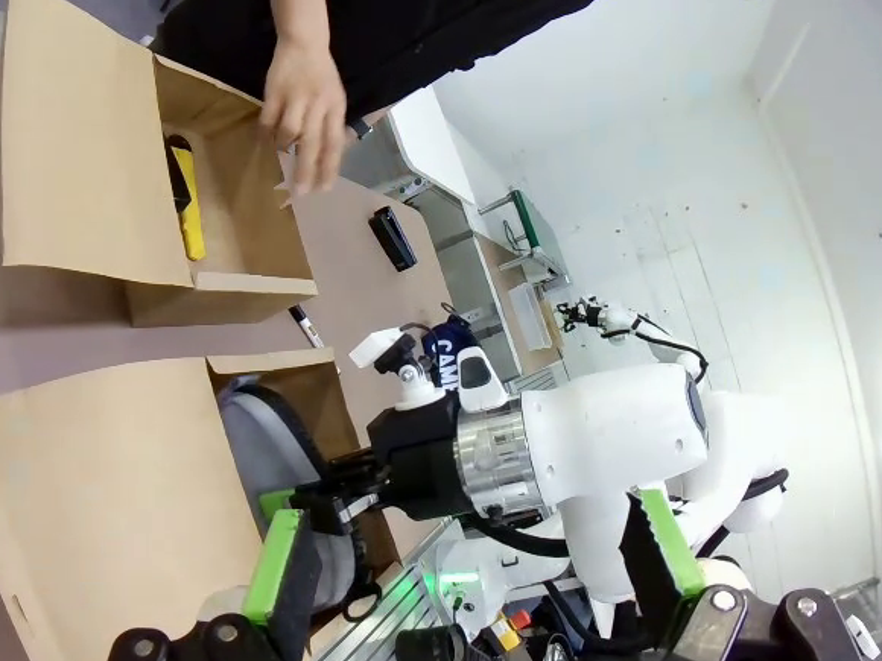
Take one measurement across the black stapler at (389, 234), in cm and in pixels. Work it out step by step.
True size: about 12.1 cm
Edges: (376, 210), (407, 267)
Size in the image = sqrt((407 - 376)^2 + (267 - 210)^2) = 65 px
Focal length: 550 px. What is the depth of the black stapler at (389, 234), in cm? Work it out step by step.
Distance = focal length * true size / size in the image = 550 * 12.1 / 65 = 102.4 cm
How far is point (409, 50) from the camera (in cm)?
62.1
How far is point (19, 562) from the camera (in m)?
0.218
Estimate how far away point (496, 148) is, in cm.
330.2
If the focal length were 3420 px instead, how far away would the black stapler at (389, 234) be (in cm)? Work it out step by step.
Distance = focal length * true size / size in the image = 3420 * 12.1 / 65 = 636.6 cm
